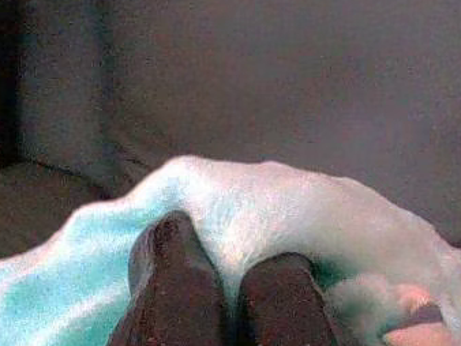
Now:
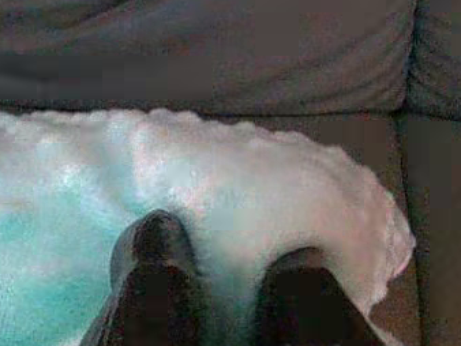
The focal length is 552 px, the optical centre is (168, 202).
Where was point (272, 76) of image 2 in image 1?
out of view
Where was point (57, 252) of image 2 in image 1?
moved
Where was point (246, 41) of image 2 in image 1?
out of view
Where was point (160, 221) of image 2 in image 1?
on the gripper
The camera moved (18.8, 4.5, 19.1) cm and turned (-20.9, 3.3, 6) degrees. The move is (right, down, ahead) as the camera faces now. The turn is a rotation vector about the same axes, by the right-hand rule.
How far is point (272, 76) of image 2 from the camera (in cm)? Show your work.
In image 1: out of view, so can't triangulate
Depth ≈ 43.6 cm
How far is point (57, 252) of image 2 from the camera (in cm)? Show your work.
In image 1: it moved, so can't triangulate
Depth ≈ 11.0 cm
